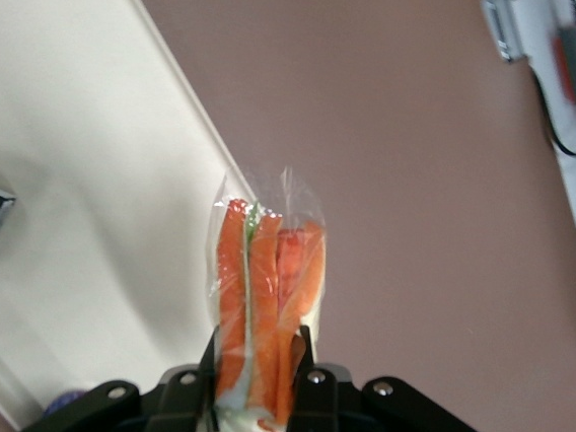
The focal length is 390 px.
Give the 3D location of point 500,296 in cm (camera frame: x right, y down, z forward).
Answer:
(26.1, 9.9, 47.8)

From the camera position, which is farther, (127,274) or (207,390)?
(127,274)

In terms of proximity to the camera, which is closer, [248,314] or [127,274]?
[248,314]

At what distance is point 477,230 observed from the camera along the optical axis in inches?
18.03

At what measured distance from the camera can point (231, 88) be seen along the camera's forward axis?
0.358 metres

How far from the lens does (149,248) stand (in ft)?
1.142

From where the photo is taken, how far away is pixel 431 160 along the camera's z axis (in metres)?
0.430

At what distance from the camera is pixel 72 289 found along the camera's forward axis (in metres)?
0.332

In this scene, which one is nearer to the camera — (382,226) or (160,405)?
(160,405)

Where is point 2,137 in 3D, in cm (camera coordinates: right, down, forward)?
(-22.7, -6.3, 30.8)

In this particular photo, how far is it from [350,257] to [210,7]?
10.81 inches

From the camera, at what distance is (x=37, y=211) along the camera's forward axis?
0.320 m

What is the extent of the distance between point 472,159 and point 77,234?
16.34 inches

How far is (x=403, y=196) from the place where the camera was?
0.423 meters

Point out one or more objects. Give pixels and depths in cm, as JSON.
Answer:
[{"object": "sandwich", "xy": [265, 290], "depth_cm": 14.3}]

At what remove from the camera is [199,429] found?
0.355 ft

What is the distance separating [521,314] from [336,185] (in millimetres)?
306

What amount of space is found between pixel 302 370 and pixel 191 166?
10.65 inches
